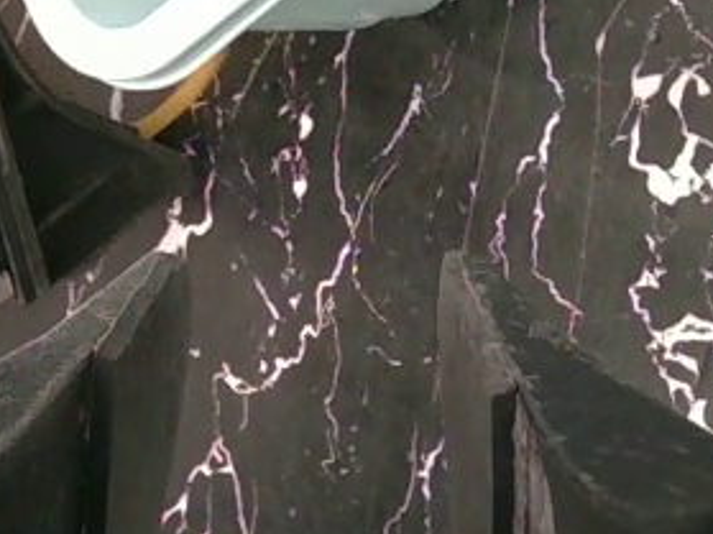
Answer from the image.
(1) So how far away from us is the spot at pixel (11, 379) in this picture? Give it in m. No need to be exact. Tell me briefly.
Solution: Looks like 0.10 m.
(2) From this vantage point, how far off is the spot at pixel (563, 154)? Give it in m. No need to be exact. Tell me briefly.
Solution: Around 0.35 m.
(3) Tell me if the spot at pixel (154, 430) is farther away than the spot at pixel (228, 180). True or false?
Solution: False.
(4) Between the spot at pixel (228, 180) and the spot at pixel (208, 527), how far is it? Give it in m. No need to be exact. Tell me briefly.
Solution: About 0.14 m.
(5) From where this photo was taken, how far away is the spot at pixel (146, 381)? Give it in m. No need to be exact. Tell me briefly.
Solution: The camera is 0.12 m from the spot at pixel (146, 381).
(6) Depth estimate for the spot at pixel (208, 527), please. Give it in m. No need to be exact. Tell me briefly.
Solution: I'd estimate 0.44 m.
(7) What's the depth of the spot at pixel (606, 420) in this frame? Give it in m. No need to be exact. Tell me briefly.
Solution: The camera is 0.09 m from the spot at pixel (606, 420).
(8) How distant is the spot at pixel (11, 379) from the spot at pixel (146, 381)? Give it in m. No need to be exact. Tell me briefly.
Solution: Somewhere around 0.02 m.
